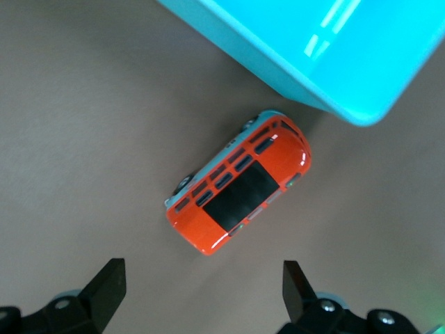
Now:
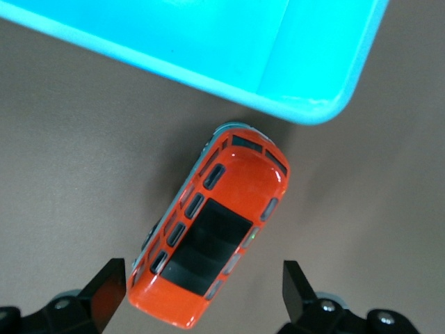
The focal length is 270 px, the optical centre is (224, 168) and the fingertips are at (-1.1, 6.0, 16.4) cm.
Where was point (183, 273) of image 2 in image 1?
[220, 211]
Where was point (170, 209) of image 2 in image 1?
[215, 162]
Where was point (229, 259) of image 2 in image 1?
[254, 209]
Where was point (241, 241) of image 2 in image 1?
[267, 198]
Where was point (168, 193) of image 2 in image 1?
[208, 151]
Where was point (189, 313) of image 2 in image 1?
[214, 243]
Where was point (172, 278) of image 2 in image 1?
[211, 213]
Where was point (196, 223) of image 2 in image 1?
[242, 176]
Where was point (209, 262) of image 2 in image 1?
[242, 207]
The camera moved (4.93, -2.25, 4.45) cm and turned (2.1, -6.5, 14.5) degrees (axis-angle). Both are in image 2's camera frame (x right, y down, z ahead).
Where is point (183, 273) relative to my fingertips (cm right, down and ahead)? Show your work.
Match in image 1: (220, 211)
Lens distortion: small
Without the rotation = (220, 211) rotated by (-2.1, 6.5, -14.5) degrees = (263, 217)
Disparity in x = 263 - 183 = 80 px
Pixels from centre = 263 - 224 = 39 px
Depth = (focal length * move right - pixels from centre * move ahead) / disparity = (270 * 4.93 - 39 * 4.45) / 80 = (1331.1 - 173.55) / 80 = 1157.55 / 80 = 14.5 cm
Right of the camera = (x - centre x) * depth / focal length = (183 - 224) * 14.5 / 270 = -2.2 cm
Down from the camera = (y - centre y) * depth / focal length = (273 - 168) * 14.5 / 270 = 5.6 cm
From the fingertips = (right, down, depth) - fingertips = (-2.2, 5.6, 14.5) - (-1.1, 6.0, 16.4) = (-1.1, -0.4, -1.9) cm
Between the fingers? yes
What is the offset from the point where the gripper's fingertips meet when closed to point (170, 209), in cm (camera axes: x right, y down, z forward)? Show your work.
Match in image 1: (215, 162)
Lens distortion: small
Without the rotation = (215, 162) rotated by (-2.1, 6.5, -14.5) degrees = (245, 170)
Disparity in x = 245 - 170 = 75 px
Pixels from centre = 245 - 224 = 21 px
Depth = (focal length * move right - pixels from centre * move ahead) / disparity = (270 * 4.93 - 21 * 4.45) / 75 = (1331.1 - 93.45) / 75 = 1237.65 / 75 = 16.5 cm
Right of the camera = (x - centre x) * depth / focal length = (170 - 224) * 16.5 / 270 = -3.3 cm
Down from the camera = (y - centre y) * depth / focal length = (209 - 168) * 16.5 / 270 = 2.5 cm
From the fingertips = (right, down, depth) - fingertips = (-3.3, 2.5, 16.5) - (-1.1, 6.0, 16.4) = (-2.2, -3.5, 0.1) cm
Between the fingers? no
